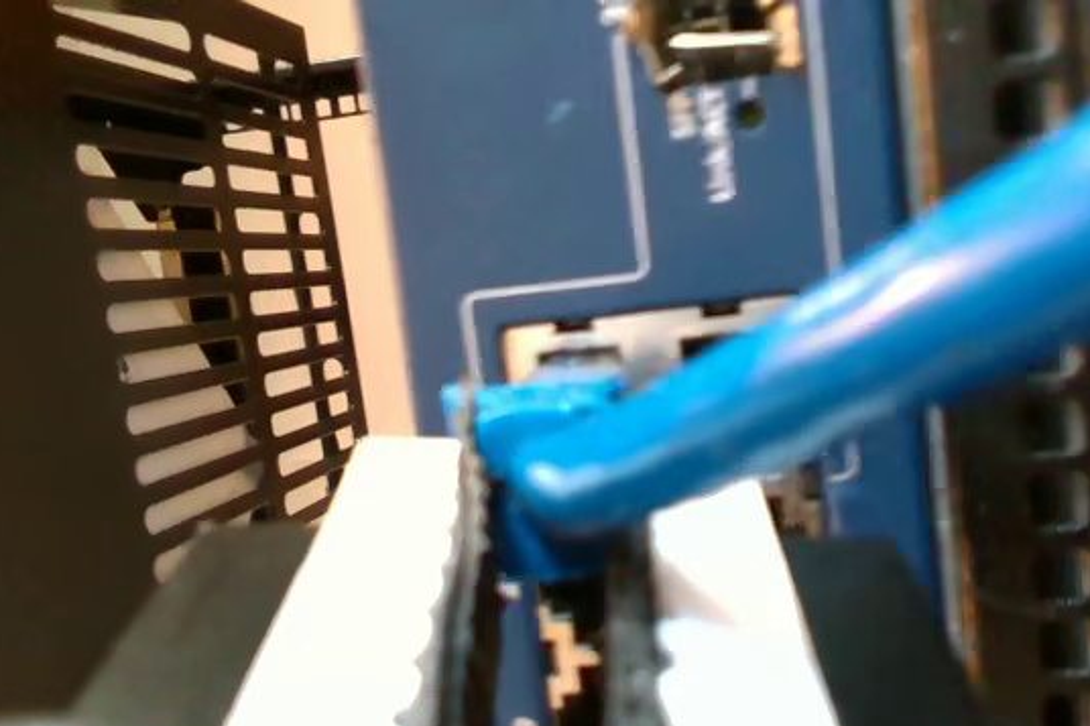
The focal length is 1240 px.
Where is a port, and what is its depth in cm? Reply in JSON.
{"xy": [696, 41], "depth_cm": 11.0}
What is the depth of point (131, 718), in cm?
7.4
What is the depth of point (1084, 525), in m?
0.103
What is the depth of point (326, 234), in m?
0.609
